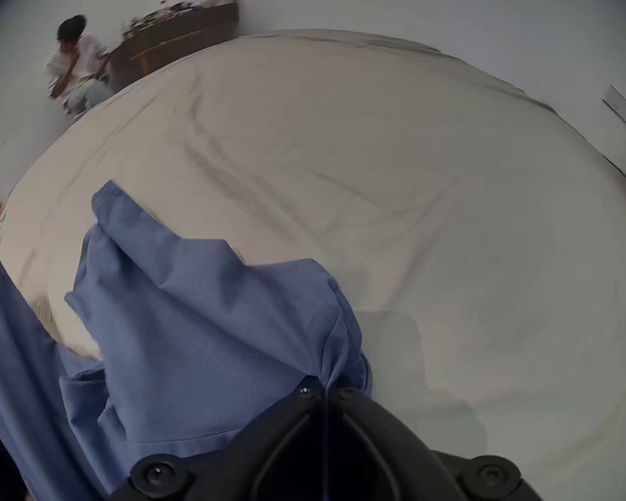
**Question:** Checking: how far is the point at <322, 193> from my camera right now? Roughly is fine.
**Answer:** 0.17 m

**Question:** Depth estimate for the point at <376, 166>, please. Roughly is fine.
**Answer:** 0.18 m

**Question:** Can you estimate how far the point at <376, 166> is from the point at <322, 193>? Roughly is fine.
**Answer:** 0.06 m

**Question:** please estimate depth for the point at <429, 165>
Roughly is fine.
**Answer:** 0.19 m

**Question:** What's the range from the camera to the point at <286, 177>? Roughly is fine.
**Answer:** 0.18 m

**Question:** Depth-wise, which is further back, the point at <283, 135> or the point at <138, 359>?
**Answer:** the point at <283, 135>

